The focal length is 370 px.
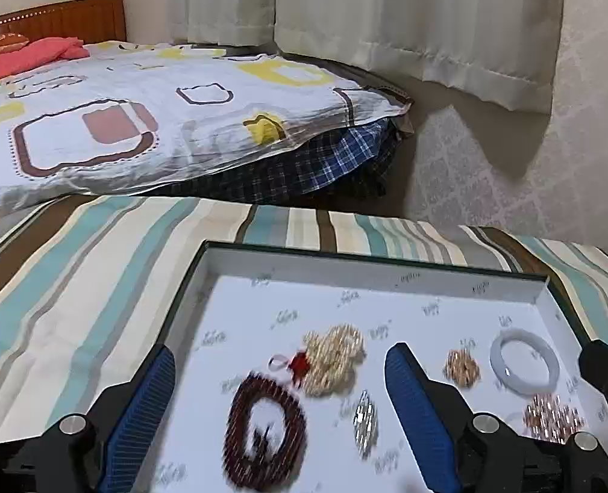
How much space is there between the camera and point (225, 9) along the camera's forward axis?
109.1cm

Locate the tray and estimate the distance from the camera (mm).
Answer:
(184, 290), 255 mm

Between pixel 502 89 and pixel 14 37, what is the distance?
86.87 inches

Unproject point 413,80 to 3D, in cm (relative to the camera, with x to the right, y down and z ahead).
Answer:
(29.5, -44.2, 89.2)

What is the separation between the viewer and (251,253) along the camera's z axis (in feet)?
0.994

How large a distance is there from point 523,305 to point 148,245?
0.374m

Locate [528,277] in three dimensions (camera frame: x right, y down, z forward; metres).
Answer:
(0.216, 0.028, 0.310)

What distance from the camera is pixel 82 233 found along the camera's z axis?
0.352 metres

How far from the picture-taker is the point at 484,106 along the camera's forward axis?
789mm

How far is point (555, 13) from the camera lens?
0.543 metres

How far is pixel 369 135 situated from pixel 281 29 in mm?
577

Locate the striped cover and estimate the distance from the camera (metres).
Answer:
(40, 326), 0.234 metres

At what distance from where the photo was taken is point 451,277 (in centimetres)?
30.9

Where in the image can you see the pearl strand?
[335, 359]

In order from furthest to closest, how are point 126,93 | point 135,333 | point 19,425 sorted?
point 126,93 → point 135,333 → point 19,425

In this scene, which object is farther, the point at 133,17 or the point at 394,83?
the point at 133,17

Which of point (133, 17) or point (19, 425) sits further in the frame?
point (133, 17)

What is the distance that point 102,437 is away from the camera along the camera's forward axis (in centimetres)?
6.4

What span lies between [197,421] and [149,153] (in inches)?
18.61

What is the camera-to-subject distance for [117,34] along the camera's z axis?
6.509ft
